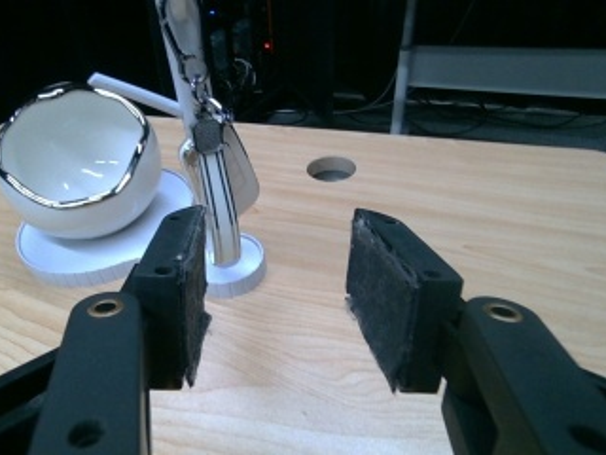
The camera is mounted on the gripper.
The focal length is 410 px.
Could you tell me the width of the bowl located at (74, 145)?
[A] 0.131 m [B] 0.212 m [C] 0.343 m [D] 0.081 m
A

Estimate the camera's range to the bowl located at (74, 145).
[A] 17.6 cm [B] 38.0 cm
B

